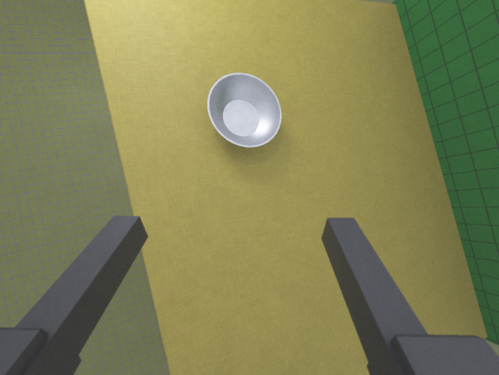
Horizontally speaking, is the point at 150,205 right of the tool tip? no
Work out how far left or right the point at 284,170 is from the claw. right 77 mm
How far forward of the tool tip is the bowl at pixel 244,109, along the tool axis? ~324 mm
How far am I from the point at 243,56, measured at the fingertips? ~408 mm
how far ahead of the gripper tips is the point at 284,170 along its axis ~275 mm
